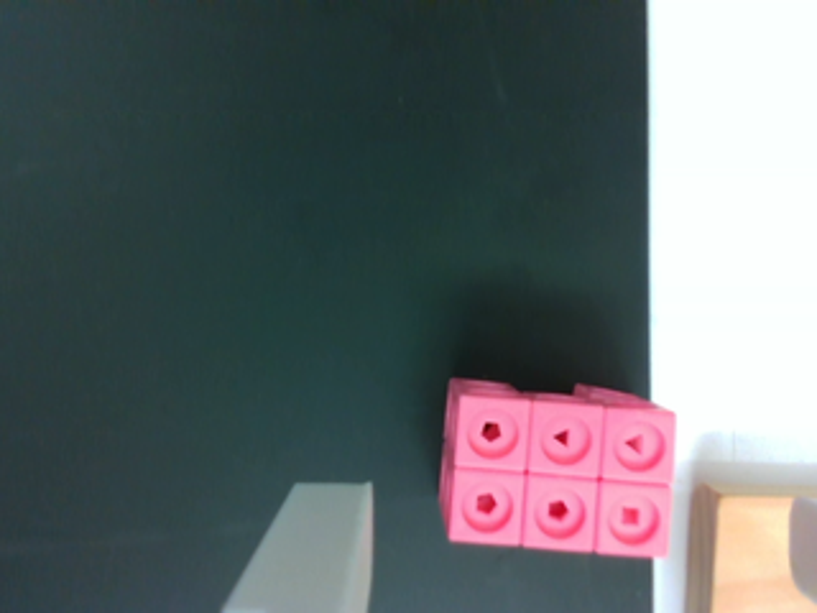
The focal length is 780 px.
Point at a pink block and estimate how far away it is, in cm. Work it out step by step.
Location: (634, 512)
Edge pixels: (597, 518), (669, 522)
Apparent size = √((669 − 597)² + (522 − 518)²) = 72 px
Actual size ≈ 1.9 cm
Distance = focal length × actual size / apparent size = 780 × 1.9 / 72 = 20.6 cm
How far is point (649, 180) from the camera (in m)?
0.244
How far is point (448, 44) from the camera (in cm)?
24.2
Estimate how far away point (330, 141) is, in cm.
24.2
